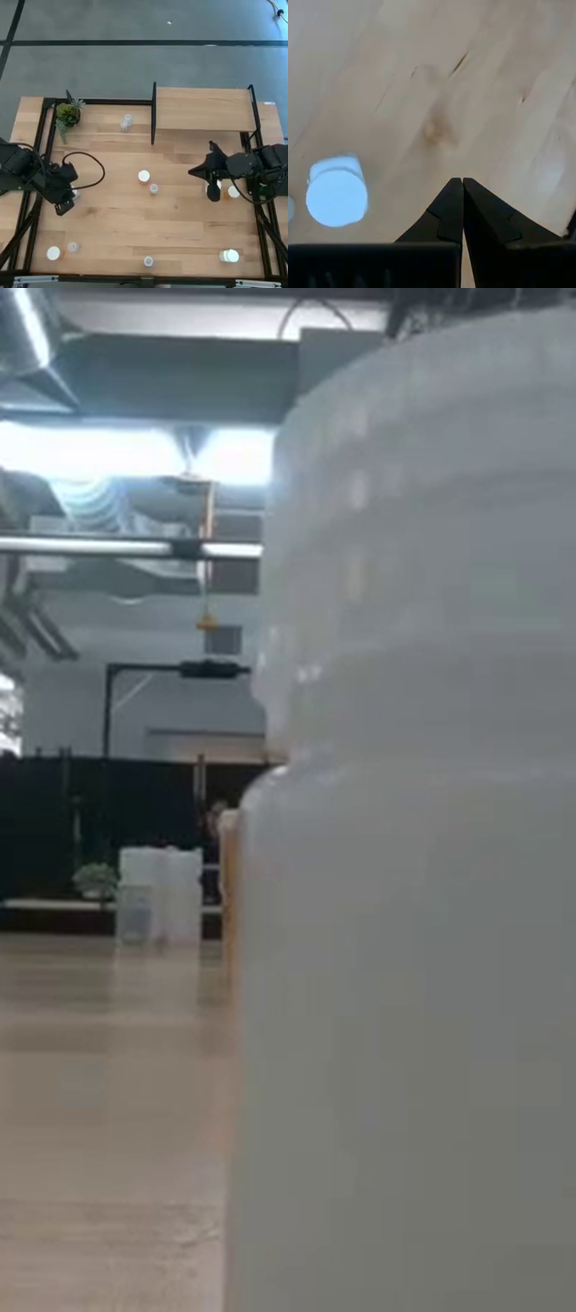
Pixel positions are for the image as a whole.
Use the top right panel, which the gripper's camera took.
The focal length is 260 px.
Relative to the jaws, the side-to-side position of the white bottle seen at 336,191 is 7.7 centimetres left.
